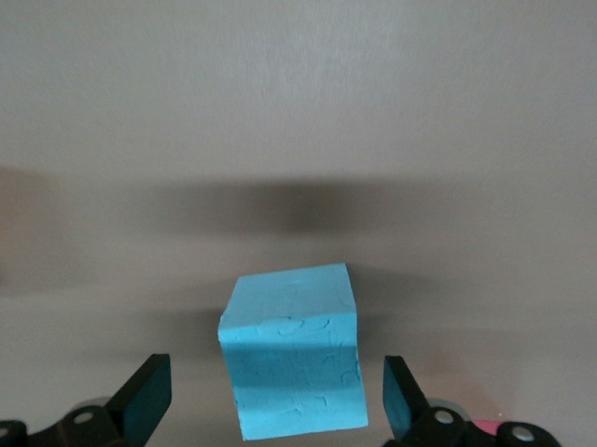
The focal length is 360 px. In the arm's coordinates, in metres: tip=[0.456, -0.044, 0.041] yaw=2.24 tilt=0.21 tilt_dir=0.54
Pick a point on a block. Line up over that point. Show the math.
Block: pixel (286, 331)
Going straight down, the gripper lands at: (278, 363)
Offset right in the image ~ 0.005 m
Offset up in the image ~ 0.021 m
Image right, in the arm's axes = (cos(yaw), sin(yaw)) = (cos(2.24), sin(2.24)) = (-0.620, 0.784)
Image up, in the arm's axes = (-sin(yaw), cos(yaw)) = (-0.784, -0.620)
Move = offset right * image right + offset up * image up = 0.005 * (-0.620, 0.784) + 0.021 * (-0.784, -0.620) = (-0.020, -0.009) m
Target = tip + move = (0.456, -0.044) + (-0.020, -0.009) = (0.436, -0.053) m
Distance to move = sqrt((-0.020)**2 + (-0.009)**2) = 0.022 m
Already lined up (within 0.02 m)? 0.022 >= 0.02, so no
